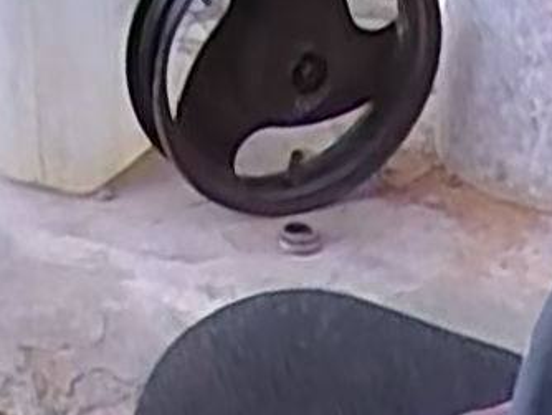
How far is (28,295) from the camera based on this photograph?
0.988 meters

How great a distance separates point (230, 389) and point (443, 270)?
65.7cm

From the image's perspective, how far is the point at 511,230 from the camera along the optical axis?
107.7 centimetres

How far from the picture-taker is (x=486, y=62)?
1069 mm

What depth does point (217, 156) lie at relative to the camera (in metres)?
1.038

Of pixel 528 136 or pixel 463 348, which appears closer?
pixel 463 348

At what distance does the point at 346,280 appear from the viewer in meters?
1.020

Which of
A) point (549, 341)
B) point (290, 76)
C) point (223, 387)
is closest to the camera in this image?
point (549, 341)

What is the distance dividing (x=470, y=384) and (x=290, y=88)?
2.057ft

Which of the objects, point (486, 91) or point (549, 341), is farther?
point (486, 91)

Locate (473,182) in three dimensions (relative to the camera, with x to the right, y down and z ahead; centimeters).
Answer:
(18.0, -2.3, 112.8)

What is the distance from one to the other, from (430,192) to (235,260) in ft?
0.693

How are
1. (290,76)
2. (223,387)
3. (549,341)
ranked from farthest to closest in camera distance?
(290,76) > (223,387) > (549,341)

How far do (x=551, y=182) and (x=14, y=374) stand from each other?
48.7cm

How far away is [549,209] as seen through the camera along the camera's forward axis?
1.101 m

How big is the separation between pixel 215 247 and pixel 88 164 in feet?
0.459

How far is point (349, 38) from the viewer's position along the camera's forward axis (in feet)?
3.459

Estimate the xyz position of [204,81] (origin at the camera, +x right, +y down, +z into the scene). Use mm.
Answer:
(-57, -100, 998)

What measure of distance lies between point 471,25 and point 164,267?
1.095ft

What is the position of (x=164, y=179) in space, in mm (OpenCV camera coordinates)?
(-99, -25, 1114)

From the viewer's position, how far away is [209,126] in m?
1.012

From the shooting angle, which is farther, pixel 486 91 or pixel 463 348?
pixel 486 91

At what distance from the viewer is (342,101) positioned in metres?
1.075
